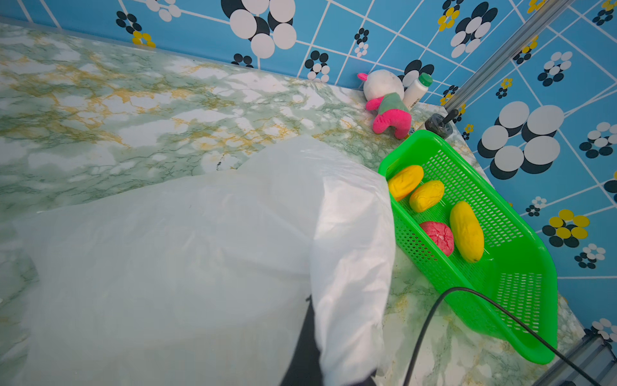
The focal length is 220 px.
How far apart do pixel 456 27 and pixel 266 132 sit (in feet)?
1.912

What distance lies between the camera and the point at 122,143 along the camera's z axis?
32.3 centimetres

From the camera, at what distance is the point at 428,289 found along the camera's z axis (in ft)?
1.327

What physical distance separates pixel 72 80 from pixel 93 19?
0.146 m

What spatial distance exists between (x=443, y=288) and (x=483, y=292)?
13.4 centimetres

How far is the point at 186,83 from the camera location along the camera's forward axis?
420 mm

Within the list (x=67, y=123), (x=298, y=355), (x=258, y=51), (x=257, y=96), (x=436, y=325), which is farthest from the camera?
(x=258, y=51)

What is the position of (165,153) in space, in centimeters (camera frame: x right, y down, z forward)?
(-24.7, -3.7, 34.0)

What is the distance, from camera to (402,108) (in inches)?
21.24

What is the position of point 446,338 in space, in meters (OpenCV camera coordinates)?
(0.212, 0.256, 0.370)

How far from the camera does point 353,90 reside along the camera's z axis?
2.077ft

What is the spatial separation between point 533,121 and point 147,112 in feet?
3.141

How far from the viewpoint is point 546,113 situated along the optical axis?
61.2 cm

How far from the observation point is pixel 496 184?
71.8 cm

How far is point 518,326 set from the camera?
0.373 m

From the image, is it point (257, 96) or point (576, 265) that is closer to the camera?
point (257, 96)

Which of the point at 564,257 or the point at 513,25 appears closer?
the point at 564,257

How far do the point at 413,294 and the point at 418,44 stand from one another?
59.6 cm

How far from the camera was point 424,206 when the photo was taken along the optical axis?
17.59 inches

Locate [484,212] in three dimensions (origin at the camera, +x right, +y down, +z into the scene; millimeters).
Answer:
(370, 73, 494)

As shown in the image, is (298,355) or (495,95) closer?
(298,355)

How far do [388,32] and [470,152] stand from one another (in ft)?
1.483

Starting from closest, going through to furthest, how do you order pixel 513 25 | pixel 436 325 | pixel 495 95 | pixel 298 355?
pixel 298 355 < pixel 436 325 < pixel 513 25 < pixel 495 95
